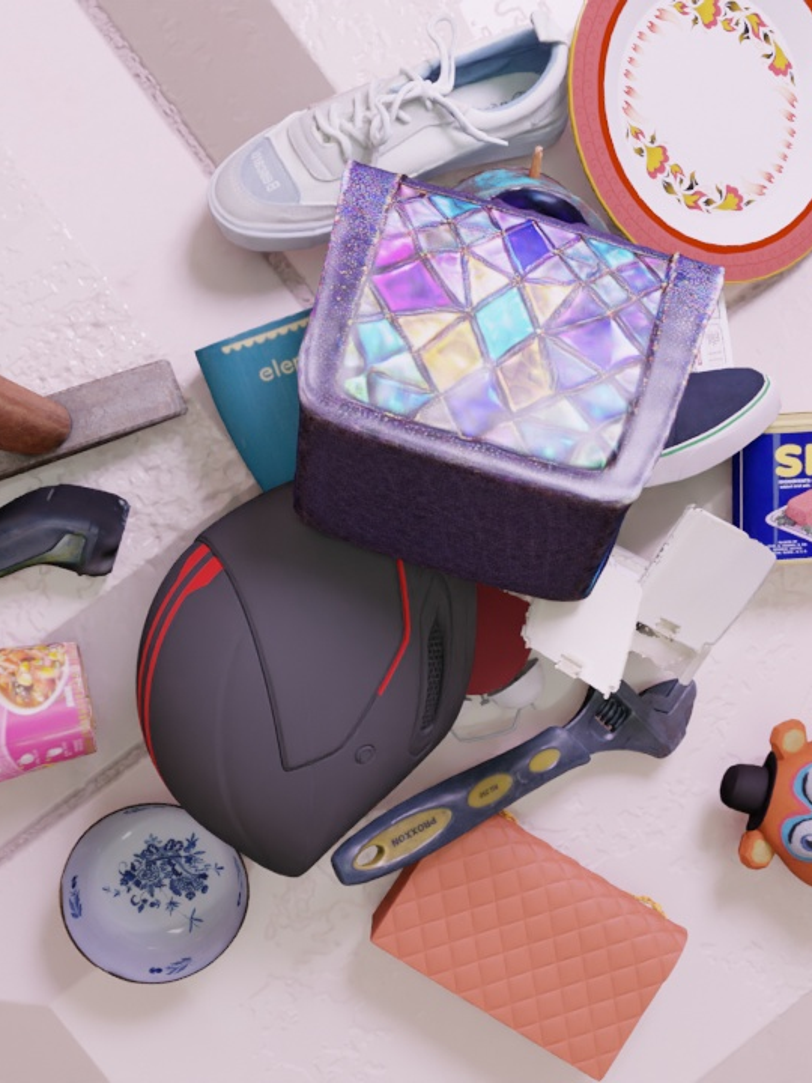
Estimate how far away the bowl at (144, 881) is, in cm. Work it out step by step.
Edge pixels: (60, 892), (249, 892)
True size across the line of sight: about 11.9 cm
Apparent size = 249 - 60 = 189 px
Focal length: about 1380 px
Depth = focal length * true size / apparent size = 1380 * 11.9 / 189 = 86.9 cm
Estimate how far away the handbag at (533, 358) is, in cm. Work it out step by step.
Edge pixels: (302, 341), (665, 444)
True size across the line of sight: about 20.1 cm
Apparent size = sqrt((665 - 302)^2 + (444 - 341)^2) = 377 px
Depth = focal length * true size / apparent size = 1380 * 20.1 / 377 = 73.6 cm
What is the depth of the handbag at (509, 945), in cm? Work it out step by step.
Edge pixels: (405, 869), (642, 1015)
True size across the line of sight: about 17.9 cm
Apparent size = sqrt((642 - 405)^2 + (1015 - 869)^2) = 278 px
Depth = focal length * true size / apparent size = 1380 * 17.9 / 278 = 88.9 cm
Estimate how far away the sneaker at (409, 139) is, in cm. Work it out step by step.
Edge pixels: (210, 213), (567, 62)
True size across the line of sight: about 23.4 cm
Apparent size = sqrt((567 - 210)^2 + (213 - 62)^2) = 388 px
Depth = focal length * true size / apparent size = 1380 * 23.4 / 388 = 83.2 cm
